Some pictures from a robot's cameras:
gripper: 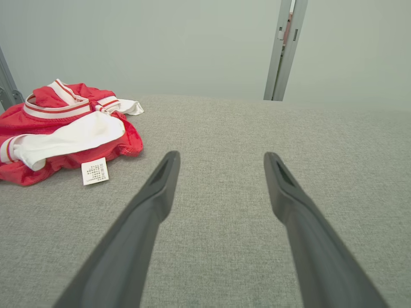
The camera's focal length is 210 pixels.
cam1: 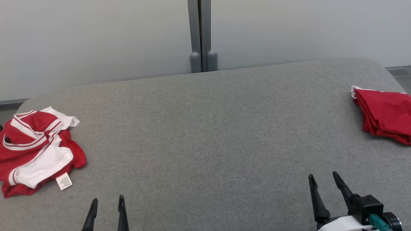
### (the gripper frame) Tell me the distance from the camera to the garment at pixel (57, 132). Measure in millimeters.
Around 261 mm.

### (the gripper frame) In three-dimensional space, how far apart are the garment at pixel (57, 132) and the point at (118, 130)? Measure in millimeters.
Around 74 mm, point to point.

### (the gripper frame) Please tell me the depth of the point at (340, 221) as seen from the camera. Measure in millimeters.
The camera is 214 mm from the point at (340, 221).

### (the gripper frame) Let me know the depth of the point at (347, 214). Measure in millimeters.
Looks like 219 mm.

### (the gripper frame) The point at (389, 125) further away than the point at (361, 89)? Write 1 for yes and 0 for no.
0

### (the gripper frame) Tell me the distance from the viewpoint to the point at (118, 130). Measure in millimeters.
267 mm from the camera.

